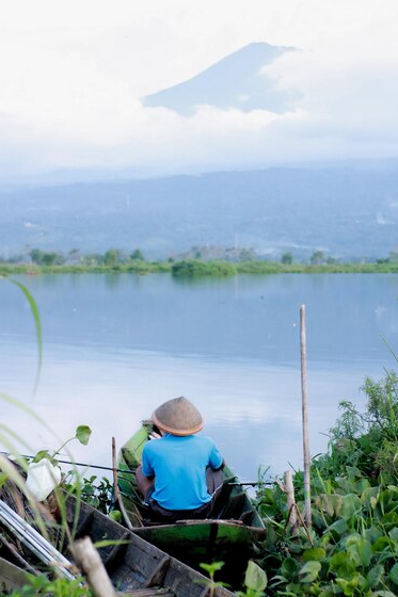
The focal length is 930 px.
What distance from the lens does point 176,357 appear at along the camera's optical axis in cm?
2149

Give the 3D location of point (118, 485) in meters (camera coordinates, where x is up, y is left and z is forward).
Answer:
(-1.31, 0.56, 6.49)

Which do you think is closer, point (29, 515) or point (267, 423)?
point (29, 515)

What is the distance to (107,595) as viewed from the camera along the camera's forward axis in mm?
3072

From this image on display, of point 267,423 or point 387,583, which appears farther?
point 267,423

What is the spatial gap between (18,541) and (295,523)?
162 centimetres

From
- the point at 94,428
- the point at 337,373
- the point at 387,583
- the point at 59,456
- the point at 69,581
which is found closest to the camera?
the point at 69,581

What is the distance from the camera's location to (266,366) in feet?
64.3

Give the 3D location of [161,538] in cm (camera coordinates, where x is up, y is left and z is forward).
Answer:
(-138, 21, 532)

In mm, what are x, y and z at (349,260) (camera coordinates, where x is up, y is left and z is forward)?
(3094, -12292, 76175)

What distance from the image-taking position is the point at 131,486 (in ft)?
21.2

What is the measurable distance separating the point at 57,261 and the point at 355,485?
201 ft

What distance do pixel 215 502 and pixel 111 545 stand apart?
108 centimetres

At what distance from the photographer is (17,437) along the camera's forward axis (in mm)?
2949

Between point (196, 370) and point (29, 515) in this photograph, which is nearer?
point (29, 515)

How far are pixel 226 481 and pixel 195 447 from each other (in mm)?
719

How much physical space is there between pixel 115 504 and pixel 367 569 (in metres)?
1.85

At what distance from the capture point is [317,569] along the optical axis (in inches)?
188

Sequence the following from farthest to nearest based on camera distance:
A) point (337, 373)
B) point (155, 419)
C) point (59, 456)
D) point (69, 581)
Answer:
point (337, 373)
point (59, 456)
point (155, 419)
point (69, 581)

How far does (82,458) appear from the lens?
32.7 feet

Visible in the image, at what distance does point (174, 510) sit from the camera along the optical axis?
5577mm

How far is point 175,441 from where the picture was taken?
556 cm

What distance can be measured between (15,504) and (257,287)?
163 feet
